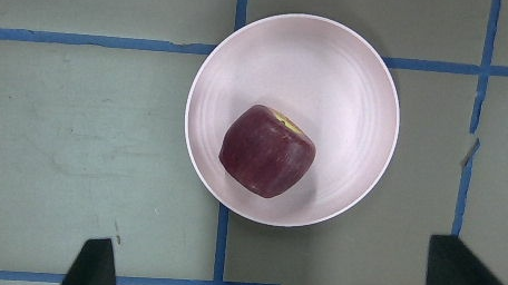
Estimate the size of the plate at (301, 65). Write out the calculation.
True size ≈ 19.6 cm
Edges: (215, 196), (368, 43)
Size in the image = √((368 - 215)² + (196 - 43)²) = 216 px
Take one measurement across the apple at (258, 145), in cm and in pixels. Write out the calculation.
True size ≈ 7.4 cm
Edges: (234, 121), (296, 183)
Size in the image = √((296 - 234)² + (183 - 121)²) = 88 px
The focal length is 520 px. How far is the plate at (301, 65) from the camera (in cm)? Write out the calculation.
Depth = focal length × true size / size in the image = 520 × 19.6 / 216 = 47.2 cm
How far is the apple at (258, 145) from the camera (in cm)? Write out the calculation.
Depth = focal length × true size / size in the image = 520 × 7.4 / 88 = 43.7 cm
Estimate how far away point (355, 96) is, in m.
0.494
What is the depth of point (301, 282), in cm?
53.5
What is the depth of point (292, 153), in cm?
42.5
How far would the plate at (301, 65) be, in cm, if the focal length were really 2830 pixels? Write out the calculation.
Depth = focal length × true size / size in the image = 2830 × 19.6 / 216 = 256.8 cm
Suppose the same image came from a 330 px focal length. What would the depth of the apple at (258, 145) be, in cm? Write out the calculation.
Depth = focal length × true size / size in the image = 330 × 7.4 / 88 = 27.8 cm
